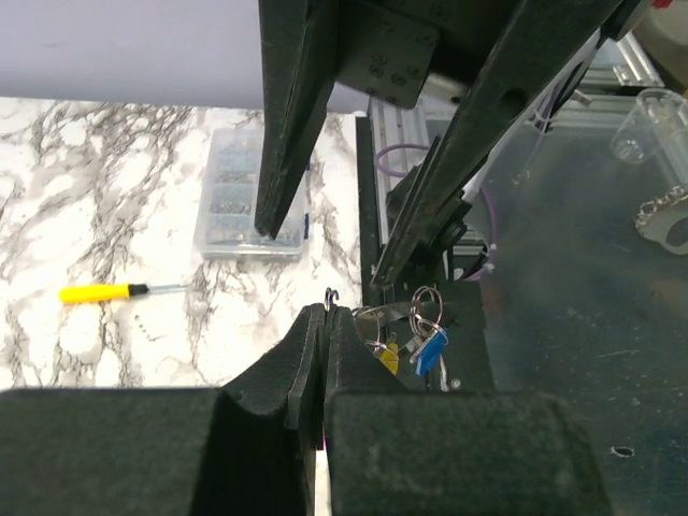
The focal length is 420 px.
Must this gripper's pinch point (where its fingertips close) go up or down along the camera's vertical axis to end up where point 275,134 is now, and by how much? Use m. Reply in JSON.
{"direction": "up", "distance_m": 0.063}

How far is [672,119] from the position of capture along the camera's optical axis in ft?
2.464

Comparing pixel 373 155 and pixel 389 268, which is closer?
pixel 389 268

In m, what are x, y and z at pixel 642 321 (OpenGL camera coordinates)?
(0.393, -0.078, -0.555)

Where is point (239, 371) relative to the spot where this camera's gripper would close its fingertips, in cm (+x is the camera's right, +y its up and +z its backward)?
(-11.7, -10.5, -33.1)

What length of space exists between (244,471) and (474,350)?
509 millimetres

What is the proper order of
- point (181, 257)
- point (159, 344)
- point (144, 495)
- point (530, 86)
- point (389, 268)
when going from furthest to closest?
point (181, 257)
point (159, 344)
point (389, 268)
point (530, 86)
point (144, 495)

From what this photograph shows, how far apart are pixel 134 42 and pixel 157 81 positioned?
65 mm

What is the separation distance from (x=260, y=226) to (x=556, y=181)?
0.635m

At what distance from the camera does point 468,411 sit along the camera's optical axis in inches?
1.29

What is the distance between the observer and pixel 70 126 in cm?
64.1

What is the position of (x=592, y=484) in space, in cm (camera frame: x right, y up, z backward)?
(1.8, -1.6, -3.0)

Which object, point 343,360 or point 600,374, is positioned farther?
point 600,374

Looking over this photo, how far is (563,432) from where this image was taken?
0.032m

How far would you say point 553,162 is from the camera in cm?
68.7

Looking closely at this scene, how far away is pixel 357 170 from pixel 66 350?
1.468ft

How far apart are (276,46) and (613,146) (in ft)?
2.508

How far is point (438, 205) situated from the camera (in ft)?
0.472

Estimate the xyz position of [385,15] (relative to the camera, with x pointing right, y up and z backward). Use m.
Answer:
(0.013, 0.084, -0.142)

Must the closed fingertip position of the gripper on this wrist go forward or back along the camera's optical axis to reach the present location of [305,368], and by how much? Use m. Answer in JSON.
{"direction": "back", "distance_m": 0.060}

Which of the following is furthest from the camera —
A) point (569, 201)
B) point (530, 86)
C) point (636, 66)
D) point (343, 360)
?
point (636, 66)

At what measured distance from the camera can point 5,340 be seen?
0.475 m

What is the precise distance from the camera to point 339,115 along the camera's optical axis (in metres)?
0.701

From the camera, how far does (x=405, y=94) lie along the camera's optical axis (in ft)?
0.567

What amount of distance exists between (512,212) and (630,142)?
0.278m

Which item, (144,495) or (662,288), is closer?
(144,495)

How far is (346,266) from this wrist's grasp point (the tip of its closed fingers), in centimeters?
41.2
